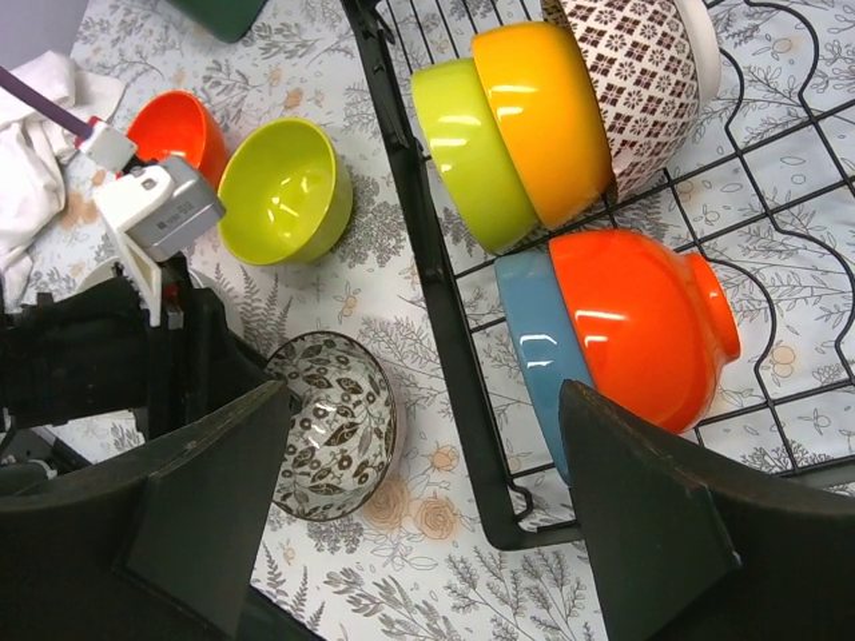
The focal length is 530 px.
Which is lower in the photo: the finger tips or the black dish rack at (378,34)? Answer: The finger tips.
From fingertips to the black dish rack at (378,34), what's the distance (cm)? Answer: 32.9cm.
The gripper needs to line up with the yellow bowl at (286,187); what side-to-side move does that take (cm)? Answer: Left: 11.6cm.
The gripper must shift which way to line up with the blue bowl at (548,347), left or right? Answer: Right.
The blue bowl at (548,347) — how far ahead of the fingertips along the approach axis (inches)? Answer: 1.8in.
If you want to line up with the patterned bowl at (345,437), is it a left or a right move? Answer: Left.
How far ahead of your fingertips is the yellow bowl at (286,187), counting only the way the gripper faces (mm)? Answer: 281mm.
